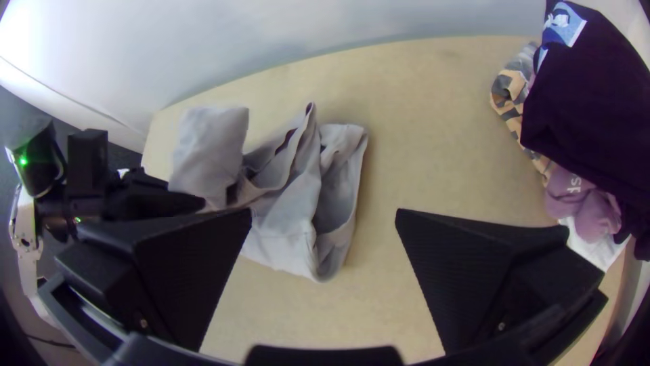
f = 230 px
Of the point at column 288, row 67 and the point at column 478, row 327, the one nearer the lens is the point at column 478, row 327.
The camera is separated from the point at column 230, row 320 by 311 millimetres.
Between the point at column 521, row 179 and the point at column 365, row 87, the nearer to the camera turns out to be the point at column 521, row 179.
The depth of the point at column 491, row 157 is 231 millimetres.
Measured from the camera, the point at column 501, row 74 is 200 millimetres away.
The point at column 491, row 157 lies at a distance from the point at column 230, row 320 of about 477 millimetres.
